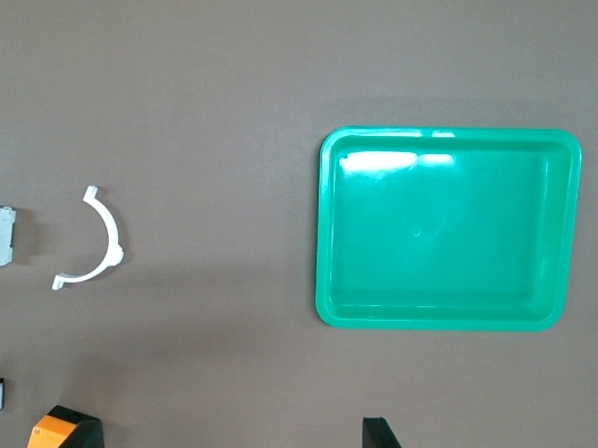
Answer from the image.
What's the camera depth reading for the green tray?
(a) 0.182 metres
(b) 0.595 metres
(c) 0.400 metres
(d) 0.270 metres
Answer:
b
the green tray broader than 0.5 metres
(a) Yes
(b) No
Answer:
b
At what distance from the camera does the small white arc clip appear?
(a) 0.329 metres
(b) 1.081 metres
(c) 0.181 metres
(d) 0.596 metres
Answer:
d
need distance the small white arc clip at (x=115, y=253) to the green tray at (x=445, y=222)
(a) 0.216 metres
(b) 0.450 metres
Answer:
b
